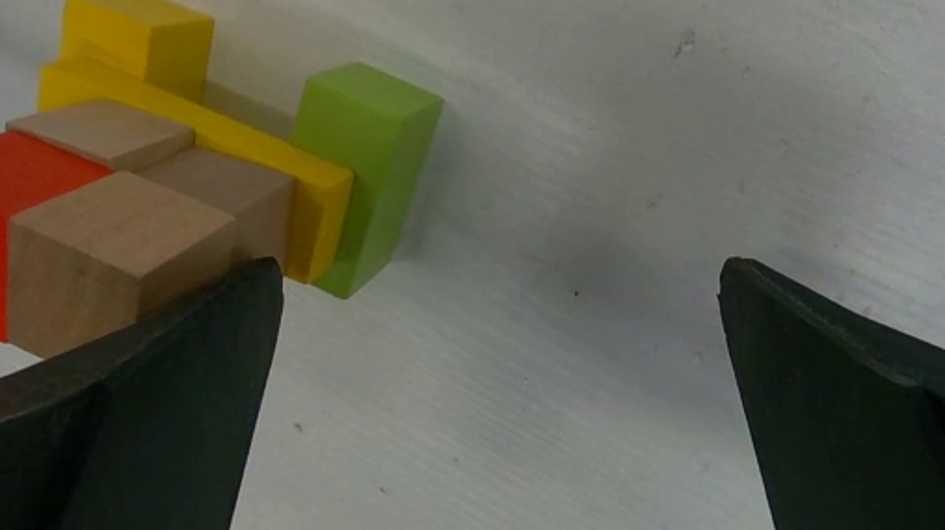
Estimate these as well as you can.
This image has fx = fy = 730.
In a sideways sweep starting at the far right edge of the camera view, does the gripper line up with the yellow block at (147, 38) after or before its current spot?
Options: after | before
after
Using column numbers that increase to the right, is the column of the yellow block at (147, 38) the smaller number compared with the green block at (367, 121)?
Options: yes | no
yes
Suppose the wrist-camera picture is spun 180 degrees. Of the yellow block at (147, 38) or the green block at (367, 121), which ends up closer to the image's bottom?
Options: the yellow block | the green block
the yellow block
